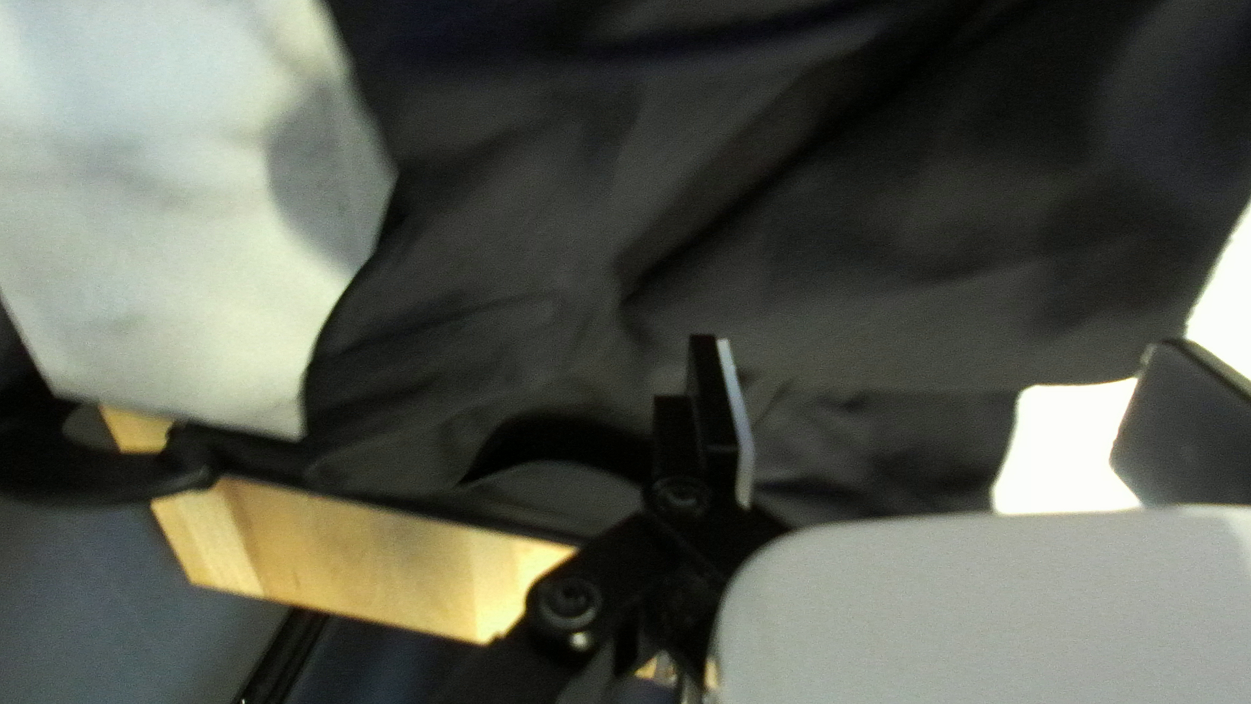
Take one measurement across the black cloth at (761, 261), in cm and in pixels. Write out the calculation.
Real span ≈ 21.5 cm
Opposite edges: (370, 261), (1212, 261)
Span in the image = 1212 - 370 = 842 px
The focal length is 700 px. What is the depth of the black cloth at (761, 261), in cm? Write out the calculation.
Depth = focal length * real span / span in the image = 700 * 21.5 / 842 = 17.9 cm
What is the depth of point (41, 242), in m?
0.264
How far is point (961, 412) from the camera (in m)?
0.242
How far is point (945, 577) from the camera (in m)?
0.071
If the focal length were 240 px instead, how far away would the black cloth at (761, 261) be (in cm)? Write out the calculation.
Depth = focal length * real span / span in the image = 240 * 21.5 / 842 = 6.1 cm
